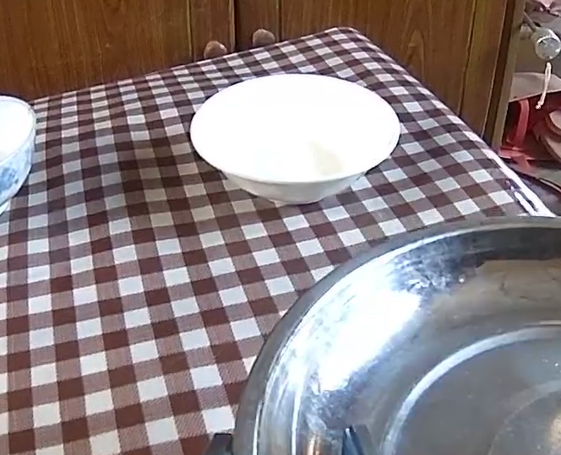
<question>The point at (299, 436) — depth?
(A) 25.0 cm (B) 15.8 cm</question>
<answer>(B) 15.8 cm</answer>
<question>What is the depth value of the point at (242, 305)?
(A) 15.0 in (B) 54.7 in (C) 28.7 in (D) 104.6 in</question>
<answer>(A) 15.0 in</answer>
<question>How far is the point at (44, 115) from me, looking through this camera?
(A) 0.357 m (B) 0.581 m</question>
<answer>(B) 0.581 m</answer>
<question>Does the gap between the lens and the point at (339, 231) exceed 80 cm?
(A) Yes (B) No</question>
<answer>(B) No</answer>
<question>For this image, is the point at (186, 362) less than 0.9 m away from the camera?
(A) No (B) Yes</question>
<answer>(B) Yes</answer>
